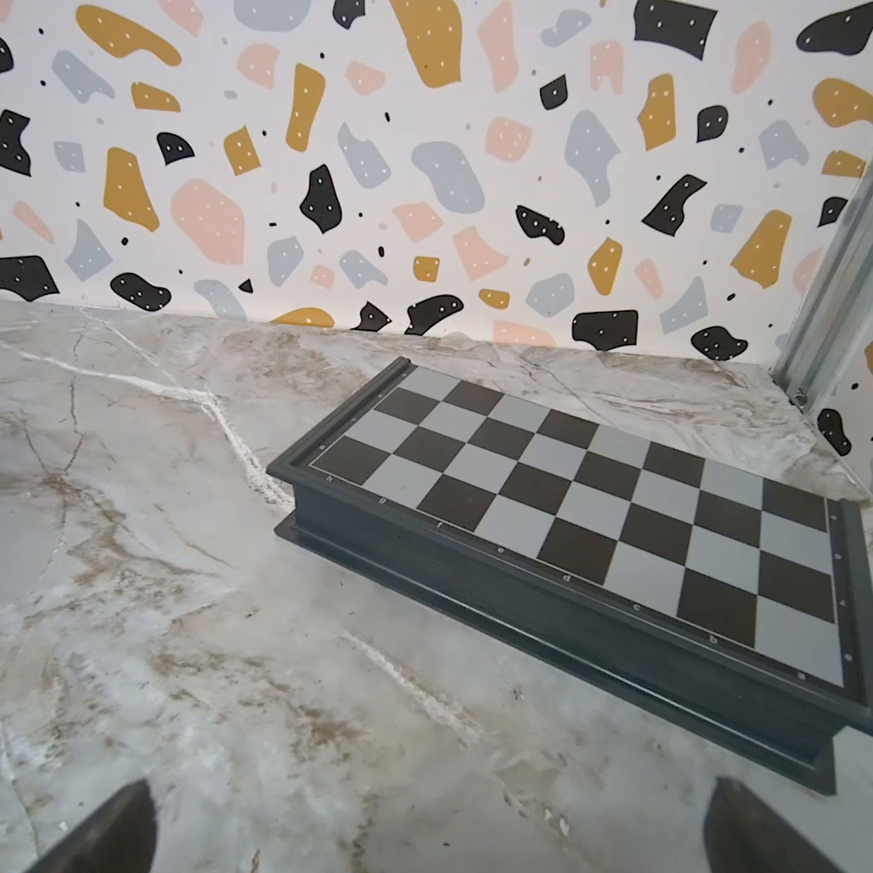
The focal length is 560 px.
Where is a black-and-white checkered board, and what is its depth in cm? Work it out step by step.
Position in the image: (707, 544)
Endpoints: (359, 417), (838, 595)
Size in the image = sqrt((838 - 359)^2 + (595 - 417)^2) = 511 px
Real size ≈ 22.0 cm
Distance = focal length * real size / size in the image = 560 * 22.0 / 511 = 24.1 cm
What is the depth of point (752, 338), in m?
0.479
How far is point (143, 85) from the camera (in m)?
0.392
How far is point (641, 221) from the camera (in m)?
0.430
